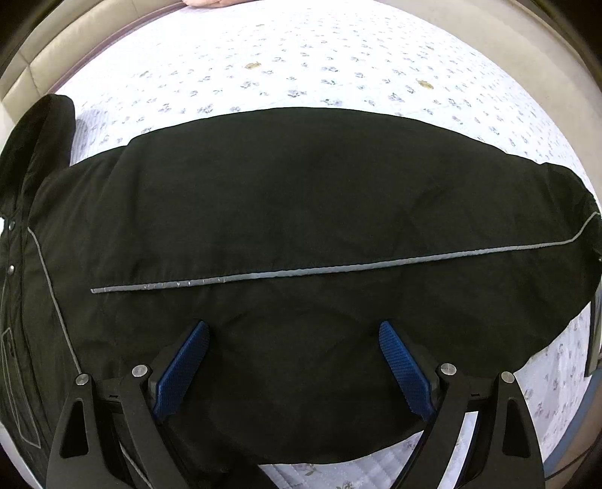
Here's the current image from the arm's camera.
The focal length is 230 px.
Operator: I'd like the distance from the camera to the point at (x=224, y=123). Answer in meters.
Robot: The estimated depth of the point at (x=224, y=123) from the camera is 0.151m.
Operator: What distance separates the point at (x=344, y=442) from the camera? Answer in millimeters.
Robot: From the lens, the point at (x=344, y=442) is about 89mm away.
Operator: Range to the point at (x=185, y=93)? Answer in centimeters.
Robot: In camera coordinates, the point at (x=185, y=93) has a depth of 20.4cm.
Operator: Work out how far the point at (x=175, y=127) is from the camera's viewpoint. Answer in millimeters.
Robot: From the viewpoint of this photo, the point at (x=175, y=127) is 152mm away.
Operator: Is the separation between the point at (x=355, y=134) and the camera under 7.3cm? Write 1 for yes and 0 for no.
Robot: 0
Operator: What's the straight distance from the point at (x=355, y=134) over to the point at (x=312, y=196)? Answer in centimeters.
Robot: The distance separating the point at (x=355, y=134) and the point at (x=312, y=196) is roughly 6.4cm.
